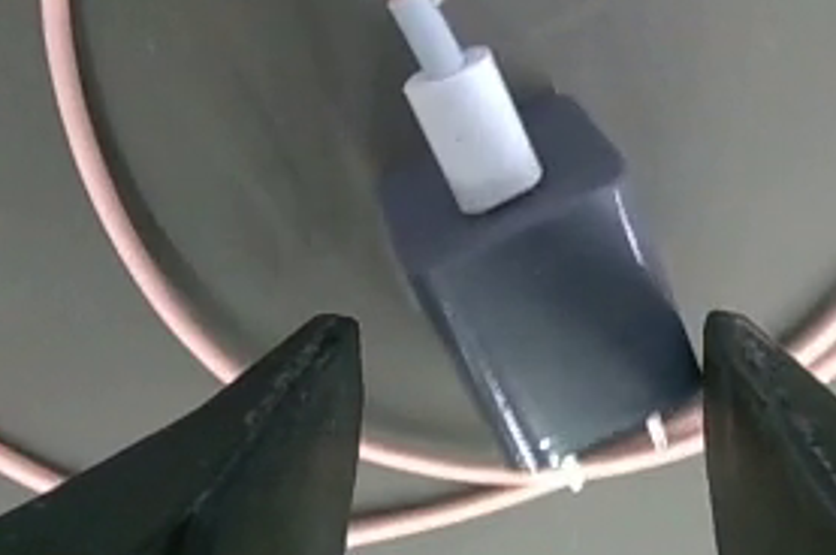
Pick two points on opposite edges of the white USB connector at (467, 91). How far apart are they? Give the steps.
Actual span: about 1.0 cm
Edge pixels: (417, 117), (503, 74)
Span in the image = sqrt((503 - 417)^2 + (117 - 74)^2) = 96 px
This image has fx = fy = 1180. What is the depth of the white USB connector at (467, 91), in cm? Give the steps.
Depth = focal length * actual span / span in the image = 1180 * 1.0 / 96 = 12.3 cm
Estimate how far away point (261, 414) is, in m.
0.108
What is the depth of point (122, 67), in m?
0.138
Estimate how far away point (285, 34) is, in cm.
14.1
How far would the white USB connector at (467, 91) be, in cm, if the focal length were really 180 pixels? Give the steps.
Depth = focal length * actual span / span in the image = 180 * 1.0 / 96 = 1.9 cm
